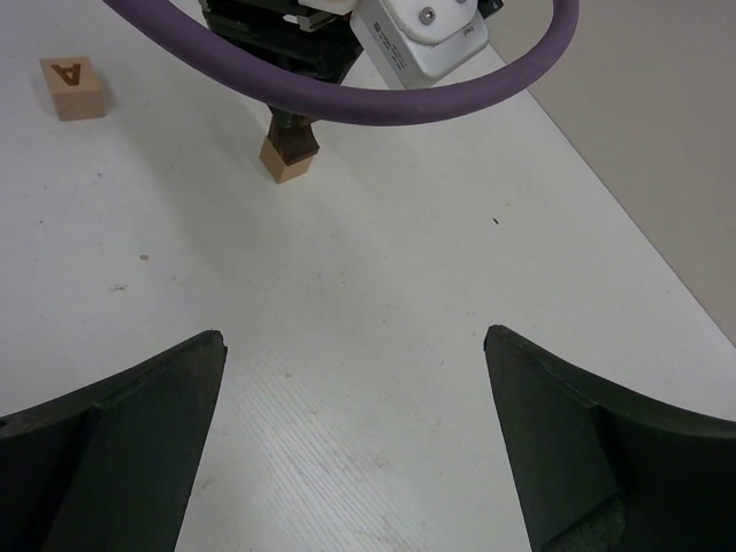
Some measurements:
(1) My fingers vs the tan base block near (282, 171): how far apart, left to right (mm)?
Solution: left: 63 mm
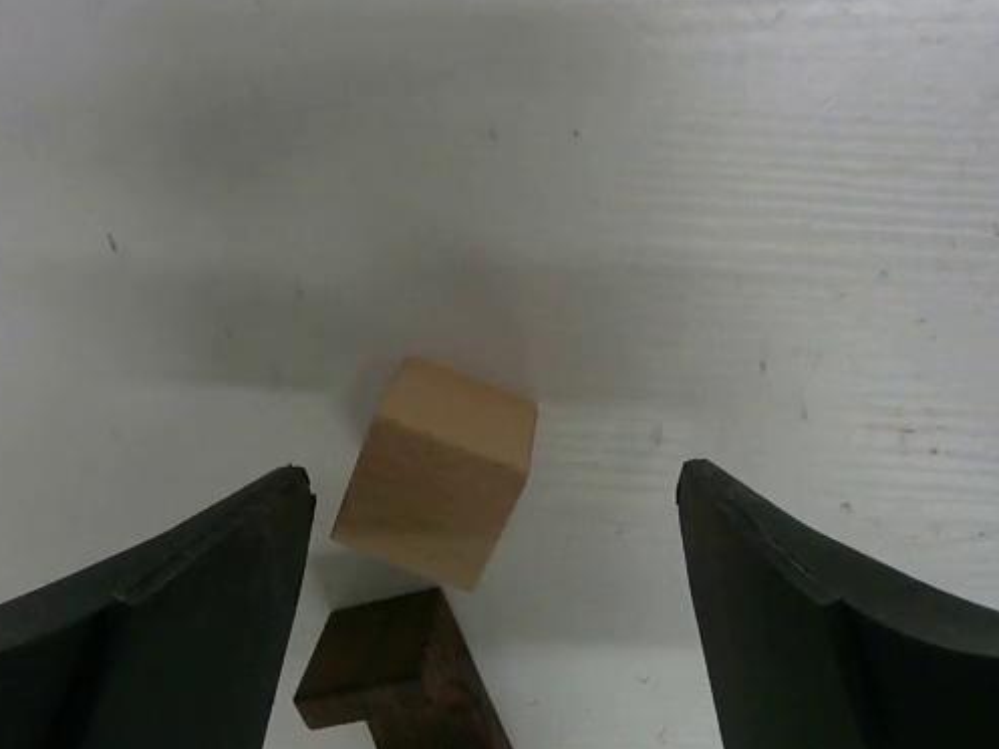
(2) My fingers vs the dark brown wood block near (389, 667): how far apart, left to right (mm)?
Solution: left: 23 mm
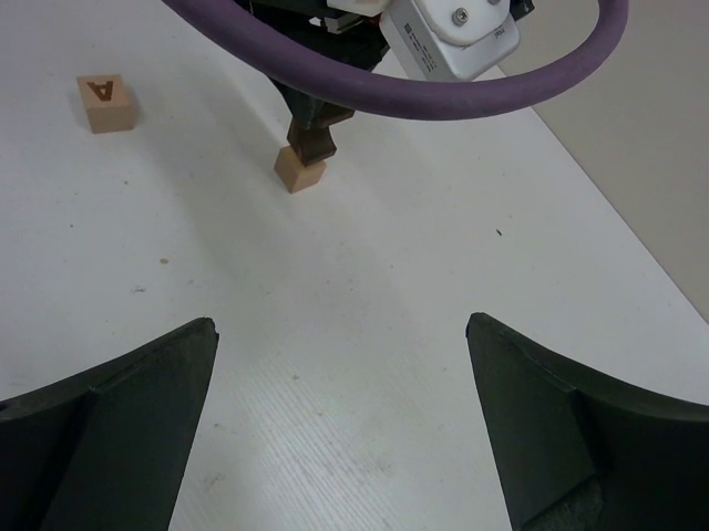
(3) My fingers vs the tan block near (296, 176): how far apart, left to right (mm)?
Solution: left: 44 mm
